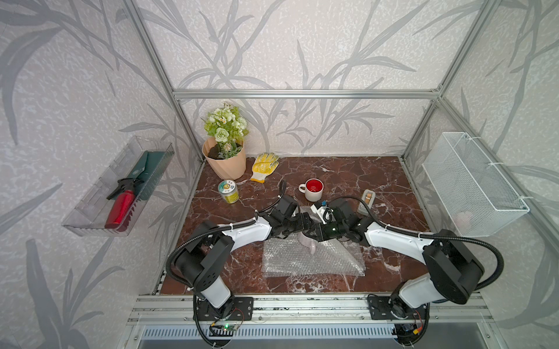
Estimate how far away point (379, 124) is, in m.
1.118
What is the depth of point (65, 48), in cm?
53.1
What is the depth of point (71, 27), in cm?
54.5
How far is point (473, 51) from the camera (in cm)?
80.4
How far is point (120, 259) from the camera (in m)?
0.707
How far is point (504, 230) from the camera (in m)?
0.685
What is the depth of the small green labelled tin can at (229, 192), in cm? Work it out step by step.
Real span ≈ 12.1 cm
Opposite edges: (223, 180), (235, 203)
Span in pixels = sqrt((235 - 223)^2 + (203 - 180)^2) = 26 px
Focal length ≈ 210 px
Depth = focal length * real span / span in pixels = 210 * 12.1 / 26 = 97.7 cm
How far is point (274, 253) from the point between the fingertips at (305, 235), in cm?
15.2
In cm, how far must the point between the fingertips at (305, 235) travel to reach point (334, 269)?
17.1
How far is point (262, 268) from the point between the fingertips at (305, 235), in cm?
21.2
